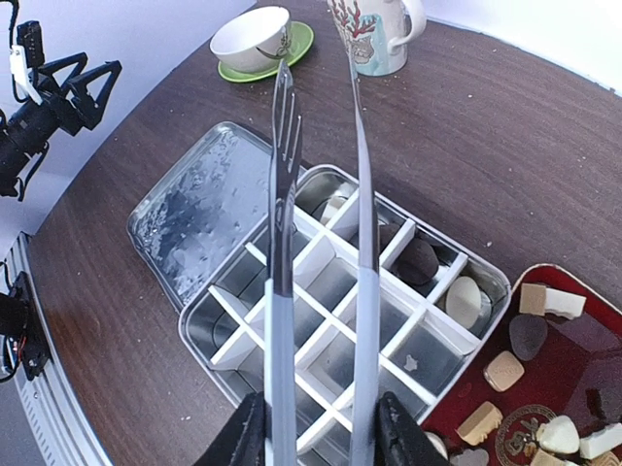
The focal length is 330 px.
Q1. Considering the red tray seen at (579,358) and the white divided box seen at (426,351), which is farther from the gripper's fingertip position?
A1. the red tray

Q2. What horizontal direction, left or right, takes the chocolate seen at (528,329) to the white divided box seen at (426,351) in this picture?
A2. left

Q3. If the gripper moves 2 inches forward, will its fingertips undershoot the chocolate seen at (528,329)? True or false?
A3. true

